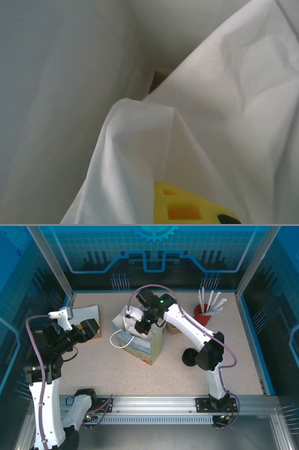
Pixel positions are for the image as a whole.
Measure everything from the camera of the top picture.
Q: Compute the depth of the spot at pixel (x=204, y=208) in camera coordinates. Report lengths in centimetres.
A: 6.6 centimetres
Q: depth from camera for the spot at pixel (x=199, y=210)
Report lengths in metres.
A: 0.067 metres
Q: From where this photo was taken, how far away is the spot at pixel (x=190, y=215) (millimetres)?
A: 69 millimetres
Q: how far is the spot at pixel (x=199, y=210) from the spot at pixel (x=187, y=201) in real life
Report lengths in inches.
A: 0.2 inches
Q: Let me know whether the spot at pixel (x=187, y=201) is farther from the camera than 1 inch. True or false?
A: True
